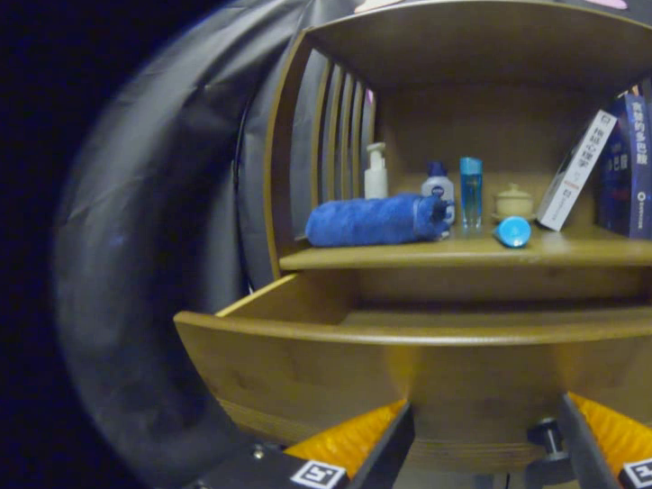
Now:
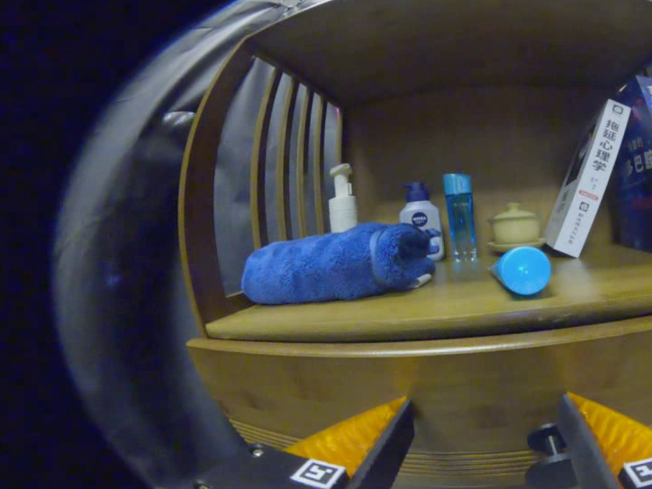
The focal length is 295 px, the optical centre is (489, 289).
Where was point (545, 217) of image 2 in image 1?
[538, 198]
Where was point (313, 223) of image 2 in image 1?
[352, 188]
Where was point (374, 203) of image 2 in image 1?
[399, 175]
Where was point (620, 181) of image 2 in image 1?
[602, 175]
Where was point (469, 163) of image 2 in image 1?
[481, 148]
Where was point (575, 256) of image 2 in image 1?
[556, 229]
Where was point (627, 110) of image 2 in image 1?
[613, 120]
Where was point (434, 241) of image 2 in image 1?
[449, 209]
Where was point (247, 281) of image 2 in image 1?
[311, 229]
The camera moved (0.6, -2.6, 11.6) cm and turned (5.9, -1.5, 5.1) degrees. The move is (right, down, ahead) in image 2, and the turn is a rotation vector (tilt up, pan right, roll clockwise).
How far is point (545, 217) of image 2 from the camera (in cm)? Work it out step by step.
Same point in image 1: (538, 198)
Lens distortion: too large to triangulate
Depth ≈ 48.8 cm
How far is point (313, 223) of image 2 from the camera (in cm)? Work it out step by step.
Same point in image 1: (352, 188)
Lens distortion: too large to triangulate
Depth ≈ 35.6 cm
